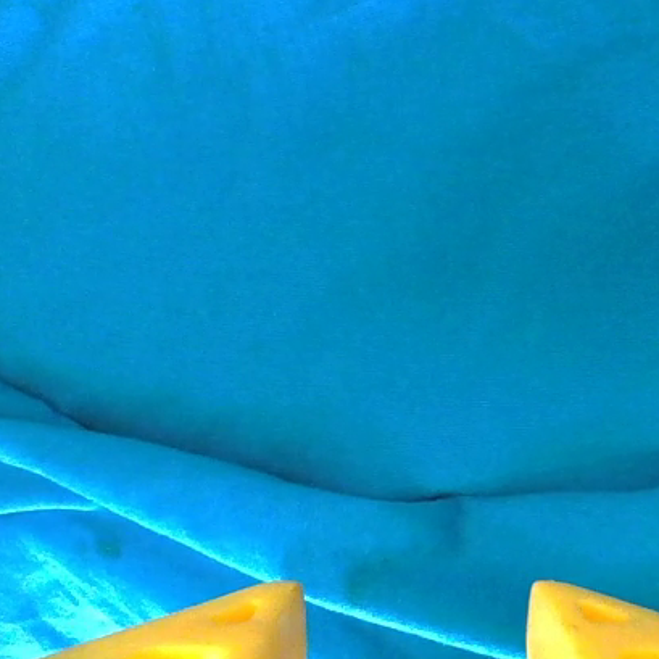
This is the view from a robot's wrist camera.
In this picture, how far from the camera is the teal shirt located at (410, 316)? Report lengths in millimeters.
Approx. 144mm
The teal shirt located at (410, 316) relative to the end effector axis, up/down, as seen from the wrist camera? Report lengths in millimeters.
Up: 21mm
